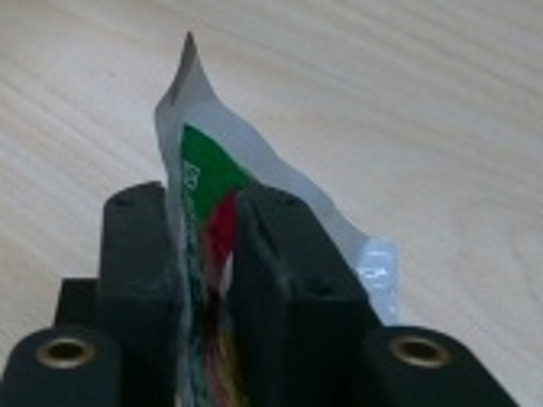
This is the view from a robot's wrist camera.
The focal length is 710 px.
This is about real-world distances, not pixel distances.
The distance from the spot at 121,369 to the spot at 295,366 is 1.9 cm.
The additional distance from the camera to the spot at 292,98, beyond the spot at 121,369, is 11.9 cm.
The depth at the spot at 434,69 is 19.4 cm.
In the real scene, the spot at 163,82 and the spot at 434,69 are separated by 7.1 cm, point to point.
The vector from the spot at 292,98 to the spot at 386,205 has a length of 3.7 cm.
